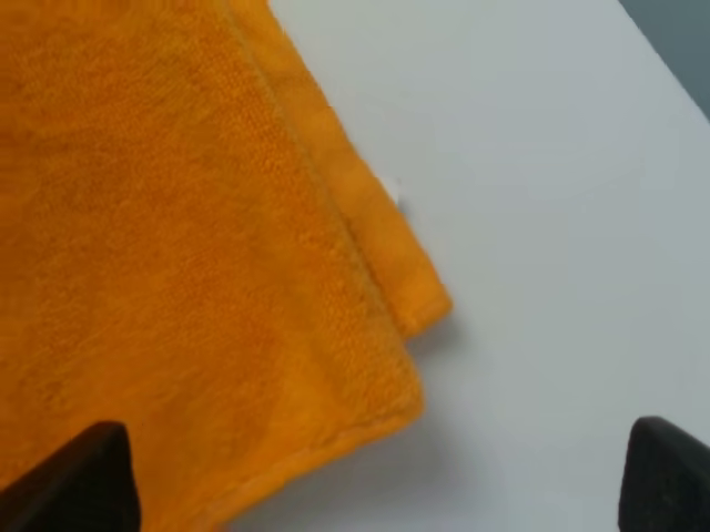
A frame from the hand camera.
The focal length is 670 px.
What distance is pixel [372, 74] from the camera at, in centimetres? A rough figure will do. -> ~23 cm
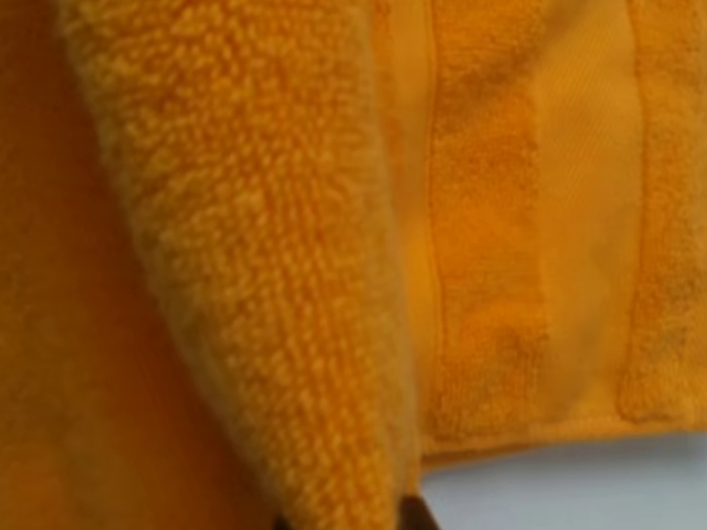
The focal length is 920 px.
What distance is pixel [619, 510] from the camera at, in centimetres? A rough figure will do. -> ~25 cm
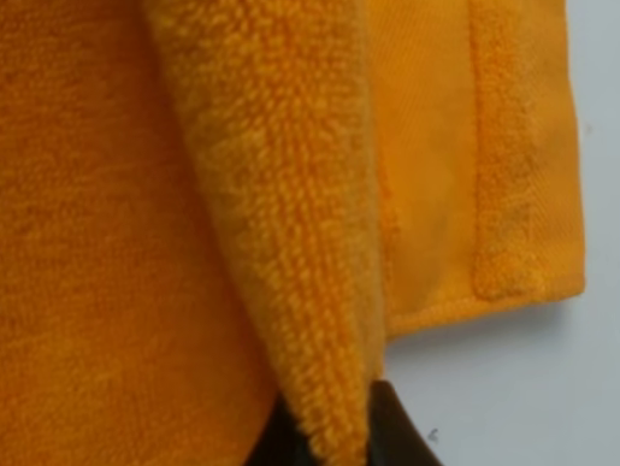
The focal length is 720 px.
What distance is pixel [608, 117] from the camera at, in centimetres? A rough figure will do. -> ~21 cm
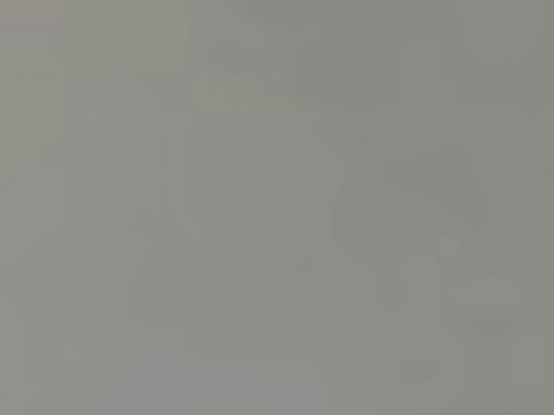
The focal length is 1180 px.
What distance is pixel [306, 224] from the camera at, in centimetres? A rough figure will do. -> ~49 cm
